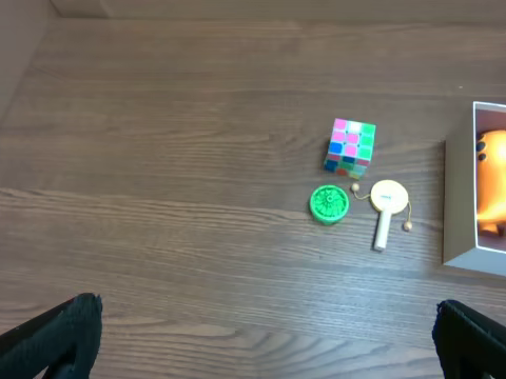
Should the operator aim the camera further right or left to push the white handle out of the frame sooner?
Answer:
left
Which way should the camera turn, right or left, for the white handle to still be visible after whatever is at the centre of the current view has left the frame?
Answer:
right
If every pixel's x were replaced by width minus x, which side would the multicoloured puzzle cube at pixel (351, 141) land on, right or left?
Answer:
left
